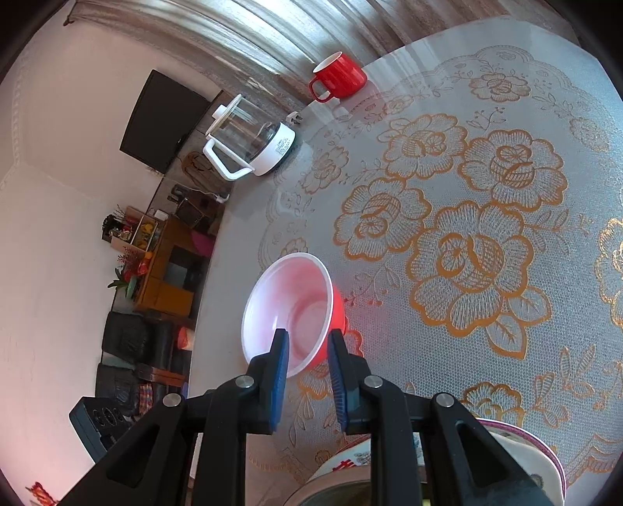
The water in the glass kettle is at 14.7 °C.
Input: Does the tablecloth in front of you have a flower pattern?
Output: Yes, the tablecloth is decorated with flowers.
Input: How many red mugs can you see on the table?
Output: There is one red mug on the table.
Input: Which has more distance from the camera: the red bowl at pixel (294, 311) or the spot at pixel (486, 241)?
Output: red bowl
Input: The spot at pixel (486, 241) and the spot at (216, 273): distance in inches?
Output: 18.6
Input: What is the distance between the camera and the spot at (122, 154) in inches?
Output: 66.2
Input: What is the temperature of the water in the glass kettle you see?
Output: The water in the glass kettle is at 14.7 °C.
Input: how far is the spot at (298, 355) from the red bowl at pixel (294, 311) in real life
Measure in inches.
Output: 1.9
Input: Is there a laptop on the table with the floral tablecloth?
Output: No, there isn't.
